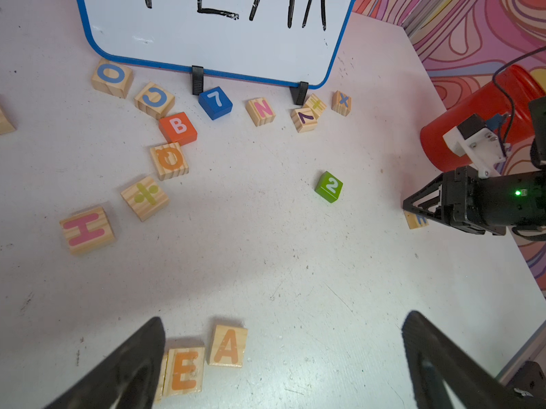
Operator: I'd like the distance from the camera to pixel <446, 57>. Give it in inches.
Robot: 23.1
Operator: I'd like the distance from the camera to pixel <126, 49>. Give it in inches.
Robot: 9.5
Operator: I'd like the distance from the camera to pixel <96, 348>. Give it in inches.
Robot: 7.1
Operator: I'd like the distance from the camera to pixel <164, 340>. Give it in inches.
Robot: 4.0
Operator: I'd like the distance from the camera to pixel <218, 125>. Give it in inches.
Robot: 11.3
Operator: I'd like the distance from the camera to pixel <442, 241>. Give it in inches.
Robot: 15.2
